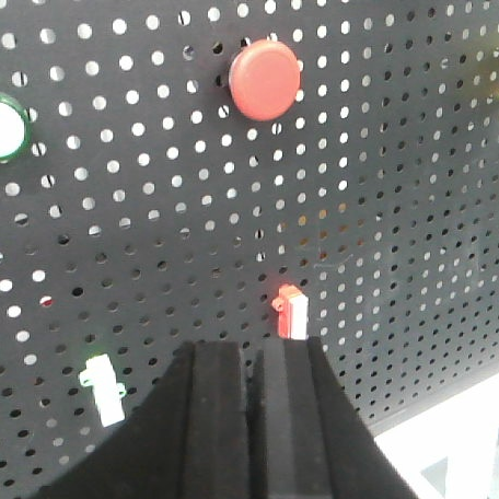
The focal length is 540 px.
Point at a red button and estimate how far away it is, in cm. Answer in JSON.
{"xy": [265, 71], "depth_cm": 26.5}
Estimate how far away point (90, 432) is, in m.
0.328
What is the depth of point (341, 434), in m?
0.082
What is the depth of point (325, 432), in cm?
8.2
